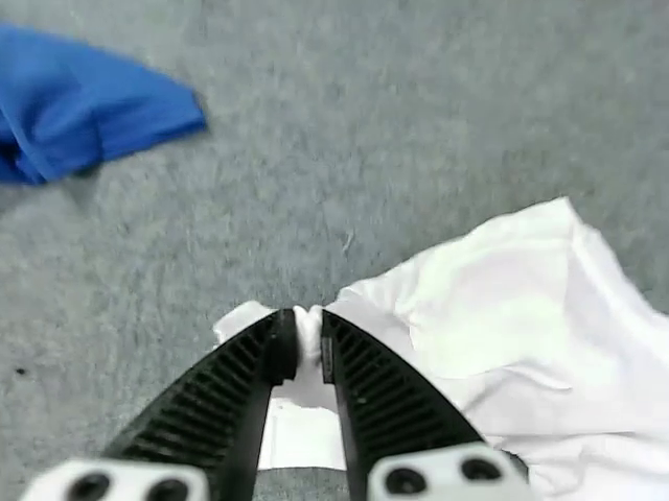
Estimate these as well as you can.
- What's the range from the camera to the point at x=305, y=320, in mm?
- It's roughly 134 millimeters from the lens.
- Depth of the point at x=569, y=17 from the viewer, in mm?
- Maybe 358 millimeters.
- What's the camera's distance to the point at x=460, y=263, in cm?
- 27.0 centimeters, roughly.
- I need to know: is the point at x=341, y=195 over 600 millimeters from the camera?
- no
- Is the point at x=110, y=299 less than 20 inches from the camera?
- yes
